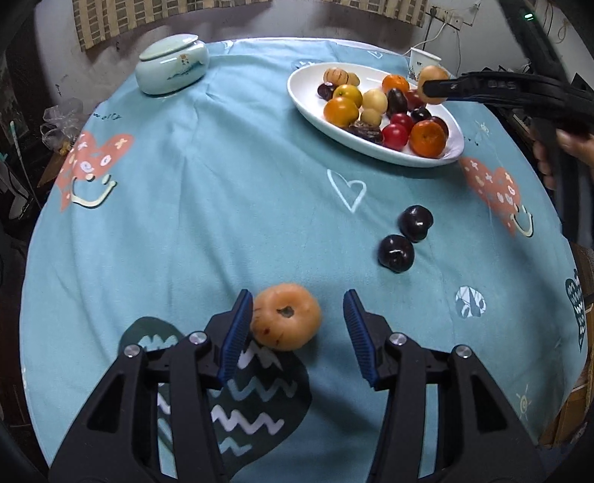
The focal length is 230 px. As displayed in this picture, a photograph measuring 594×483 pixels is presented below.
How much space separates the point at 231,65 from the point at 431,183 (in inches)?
15.56

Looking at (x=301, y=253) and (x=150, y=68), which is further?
(x=150, y=68)

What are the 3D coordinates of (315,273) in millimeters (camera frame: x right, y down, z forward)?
(14, 24, 172)

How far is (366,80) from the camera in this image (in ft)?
1.014

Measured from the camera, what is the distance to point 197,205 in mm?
188

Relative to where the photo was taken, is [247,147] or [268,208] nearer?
[268,208]

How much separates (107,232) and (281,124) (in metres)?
0.224

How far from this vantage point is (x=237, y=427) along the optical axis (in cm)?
11.5

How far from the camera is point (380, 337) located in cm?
7.9

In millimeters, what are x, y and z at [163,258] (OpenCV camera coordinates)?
(-108, 14, 164)

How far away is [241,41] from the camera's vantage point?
39.3 cm

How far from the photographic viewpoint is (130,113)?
24.8 centimetres

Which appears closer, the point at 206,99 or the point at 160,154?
the point at 160,154

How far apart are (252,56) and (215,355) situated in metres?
0.478

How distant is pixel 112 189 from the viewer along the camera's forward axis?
187 mm

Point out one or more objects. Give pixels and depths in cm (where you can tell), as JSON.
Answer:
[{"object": "white plate", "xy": [444, 156]}, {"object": "pale lidded ceramic jar", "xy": [171, 68], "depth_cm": 24.0}, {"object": "orange-tan fruit", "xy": [285, 316], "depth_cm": 10.7}, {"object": "blue printed cloth", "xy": [222, 176], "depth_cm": 20.5}]

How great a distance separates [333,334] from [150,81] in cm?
42.1

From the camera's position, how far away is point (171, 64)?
23.5 centimetres
